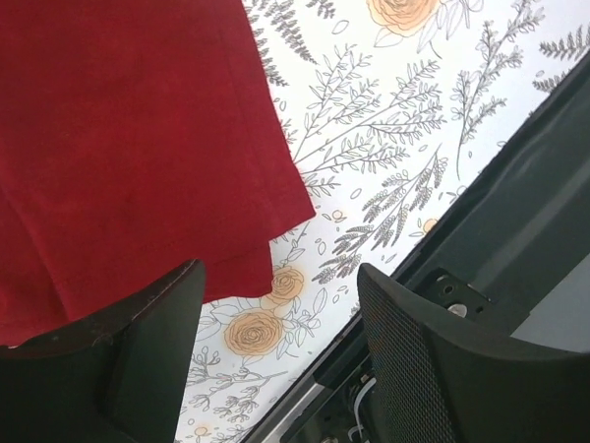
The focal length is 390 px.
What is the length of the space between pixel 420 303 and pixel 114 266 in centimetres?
16.7

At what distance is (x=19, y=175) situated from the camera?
0.569 feet

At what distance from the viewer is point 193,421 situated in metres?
0.28

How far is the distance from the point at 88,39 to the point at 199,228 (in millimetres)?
101

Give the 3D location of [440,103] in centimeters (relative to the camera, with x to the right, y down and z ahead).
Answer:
(8.2, -6.6, 21.9)

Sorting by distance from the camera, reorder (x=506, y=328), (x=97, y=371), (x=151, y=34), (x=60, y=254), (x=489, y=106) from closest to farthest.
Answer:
1. (x=97, y=371)
2. (x=151, y=34)
3. (x=60, y=254)
4. (x=489, y=106)
5. (x=506, y=328)

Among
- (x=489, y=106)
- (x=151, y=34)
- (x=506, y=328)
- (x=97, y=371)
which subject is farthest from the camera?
(x=506, y=328)

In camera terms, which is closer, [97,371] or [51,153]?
[97,371]

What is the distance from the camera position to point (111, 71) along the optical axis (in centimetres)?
16.5

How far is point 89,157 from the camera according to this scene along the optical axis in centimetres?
17.8

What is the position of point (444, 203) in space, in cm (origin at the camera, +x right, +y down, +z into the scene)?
(9.6, -1.2, 25.0)

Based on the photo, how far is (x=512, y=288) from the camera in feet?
1.00

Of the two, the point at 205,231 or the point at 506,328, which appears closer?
the point at 205,231

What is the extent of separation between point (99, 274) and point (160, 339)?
12.8 centimetres

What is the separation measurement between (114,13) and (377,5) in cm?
12.0

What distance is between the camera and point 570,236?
0.29 m

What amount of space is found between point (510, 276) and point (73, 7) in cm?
31.9

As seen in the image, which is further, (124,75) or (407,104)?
(407,104)

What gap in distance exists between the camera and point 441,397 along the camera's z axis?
0.07 meters

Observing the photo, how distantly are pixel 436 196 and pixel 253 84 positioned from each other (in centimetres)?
13.5

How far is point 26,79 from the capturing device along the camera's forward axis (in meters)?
0.16

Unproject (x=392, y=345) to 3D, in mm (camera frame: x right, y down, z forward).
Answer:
(25, 32, 99)

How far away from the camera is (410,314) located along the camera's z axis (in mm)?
92
